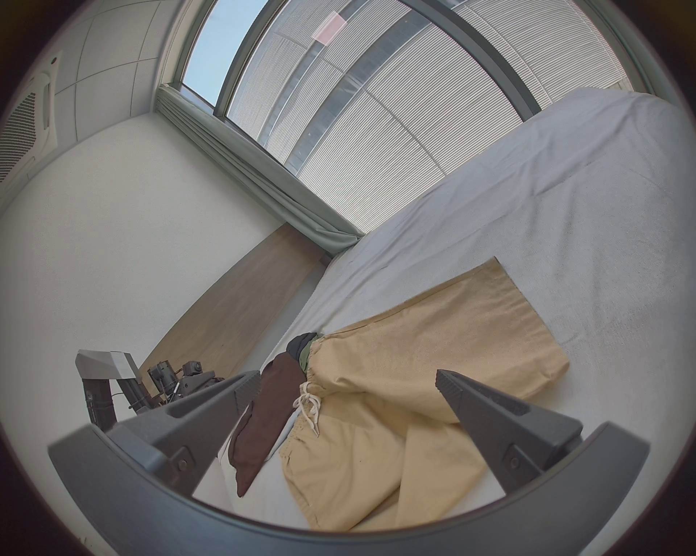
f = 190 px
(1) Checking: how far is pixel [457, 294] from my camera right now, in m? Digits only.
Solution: 0.285
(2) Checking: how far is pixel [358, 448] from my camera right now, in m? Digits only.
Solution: 0.202
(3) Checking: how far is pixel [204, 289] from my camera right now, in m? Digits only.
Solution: 0.884
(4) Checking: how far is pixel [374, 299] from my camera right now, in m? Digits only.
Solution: 0.520
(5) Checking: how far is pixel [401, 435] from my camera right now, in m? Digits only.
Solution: 0.186
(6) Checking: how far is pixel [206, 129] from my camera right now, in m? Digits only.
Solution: 0.980
